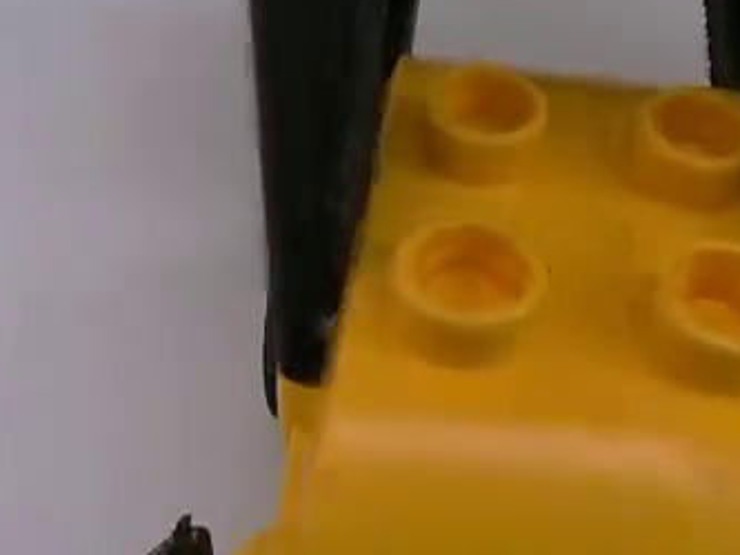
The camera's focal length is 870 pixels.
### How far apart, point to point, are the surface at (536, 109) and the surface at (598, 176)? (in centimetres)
About 0.7 cm.

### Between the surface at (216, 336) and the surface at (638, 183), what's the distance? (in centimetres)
It comes to 8.0 cm.

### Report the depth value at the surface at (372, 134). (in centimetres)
It's 6.5 cm away.

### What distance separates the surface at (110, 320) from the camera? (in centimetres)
The depth is 13.5 cm.

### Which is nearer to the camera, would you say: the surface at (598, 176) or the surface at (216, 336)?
The surface at (598, 176), by the look of it.

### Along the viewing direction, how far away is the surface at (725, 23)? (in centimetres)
Somewhere near 8.9 cm.

